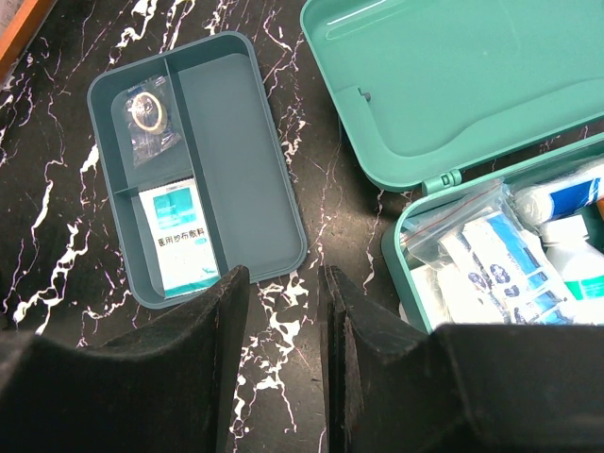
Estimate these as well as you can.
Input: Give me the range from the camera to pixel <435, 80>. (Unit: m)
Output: 0.242 m
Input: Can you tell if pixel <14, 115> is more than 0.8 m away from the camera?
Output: No
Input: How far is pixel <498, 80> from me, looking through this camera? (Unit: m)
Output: 0.234 m
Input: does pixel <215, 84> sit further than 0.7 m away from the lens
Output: No
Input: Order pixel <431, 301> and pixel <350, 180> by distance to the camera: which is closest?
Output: Pixel <431, 301>
